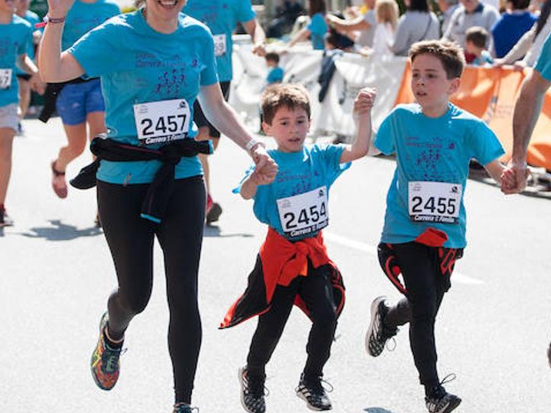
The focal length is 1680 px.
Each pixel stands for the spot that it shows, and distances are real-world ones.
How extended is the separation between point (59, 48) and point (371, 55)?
1185 centimetres

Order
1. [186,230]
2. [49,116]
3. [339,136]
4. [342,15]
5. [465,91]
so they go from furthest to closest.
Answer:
[342,15] → [339,136] → [465,91] → [49,116] → [186,230]

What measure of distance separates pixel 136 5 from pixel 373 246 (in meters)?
2.87

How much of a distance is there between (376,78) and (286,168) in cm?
1099

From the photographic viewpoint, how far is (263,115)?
21.1ft

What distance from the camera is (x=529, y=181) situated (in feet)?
47.5

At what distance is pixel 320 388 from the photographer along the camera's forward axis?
6.46 metres

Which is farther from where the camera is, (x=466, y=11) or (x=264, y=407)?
(x=466, y=11)

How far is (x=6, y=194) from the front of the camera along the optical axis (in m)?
13.1

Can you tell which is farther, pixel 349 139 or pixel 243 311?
pixel 349 139

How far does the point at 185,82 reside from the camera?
20.3ft

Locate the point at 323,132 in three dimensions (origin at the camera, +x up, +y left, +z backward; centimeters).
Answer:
(82, -53, -1861)

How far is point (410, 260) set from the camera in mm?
6322

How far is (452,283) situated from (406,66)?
7.20 metres

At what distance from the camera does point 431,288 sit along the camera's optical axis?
20.7ft

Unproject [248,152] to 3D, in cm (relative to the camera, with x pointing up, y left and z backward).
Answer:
(19, 10, -601)

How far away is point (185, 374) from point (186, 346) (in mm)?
101

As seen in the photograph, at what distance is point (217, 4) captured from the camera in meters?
12.0

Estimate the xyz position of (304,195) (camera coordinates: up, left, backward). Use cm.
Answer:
(4, -11, -641)

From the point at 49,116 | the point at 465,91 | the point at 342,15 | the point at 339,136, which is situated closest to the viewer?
the point at 49,116

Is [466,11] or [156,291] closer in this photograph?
[156,291]

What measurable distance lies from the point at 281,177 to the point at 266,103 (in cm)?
29

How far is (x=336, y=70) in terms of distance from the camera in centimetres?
1834
